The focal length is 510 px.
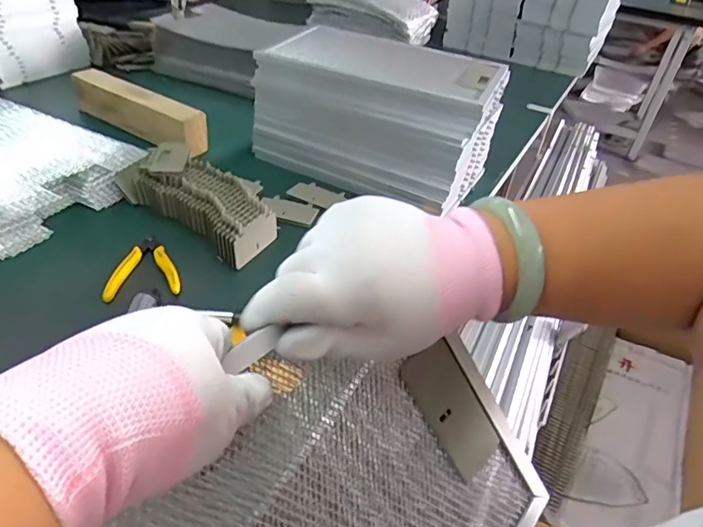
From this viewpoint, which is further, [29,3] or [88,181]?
[29,3]

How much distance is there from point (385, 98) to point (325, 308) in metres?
0.521

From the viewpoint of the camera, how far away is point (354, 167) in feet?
2.496

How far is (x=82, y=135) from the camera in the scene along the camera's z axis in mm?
708

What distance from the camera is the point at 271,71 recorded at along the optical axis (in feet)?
2.401

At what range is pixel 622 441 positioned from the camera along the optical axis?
33.92 inches

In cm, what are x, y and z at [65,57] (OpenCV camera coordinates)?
(-57.9, -41.6, 102.7)

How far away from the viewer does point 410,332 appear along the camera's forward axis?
258 mm

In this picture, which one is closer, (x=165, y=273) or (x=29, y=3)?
(x=165, y=273)

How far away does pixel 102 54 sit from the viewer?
108.8cm

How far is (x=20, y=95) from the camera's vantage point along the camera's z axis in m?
0.949

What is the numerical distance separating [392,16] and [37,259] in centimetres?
112.0

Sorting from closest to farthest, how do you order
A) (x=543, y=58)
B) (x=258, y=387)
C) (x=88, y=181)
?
(x=258, y=387), (x=88, y=181), (x=543, y=58)

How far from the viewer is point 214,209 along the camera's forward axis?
625 millimetres

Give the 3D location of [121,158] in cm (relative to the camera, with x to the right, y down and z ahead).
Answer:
(-31.0, -14.2, 68.5)

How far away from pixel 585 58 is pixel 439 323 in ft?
4.631

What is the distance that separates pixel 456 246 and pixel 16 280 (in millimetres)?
522

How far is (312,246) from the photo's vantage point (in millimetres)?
266

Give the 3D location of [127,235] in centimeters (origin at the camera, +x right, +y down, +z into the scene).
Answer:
(-28.0, -3.5, 63.5)

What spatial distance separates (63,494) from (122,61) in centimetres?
116.7

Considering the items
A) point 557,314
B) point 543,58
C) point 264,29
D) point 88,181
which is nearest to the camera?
point 557,314

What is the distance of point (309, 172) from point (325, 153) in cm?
5.0

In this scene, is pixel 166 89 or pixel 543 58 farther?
pixel 543 58
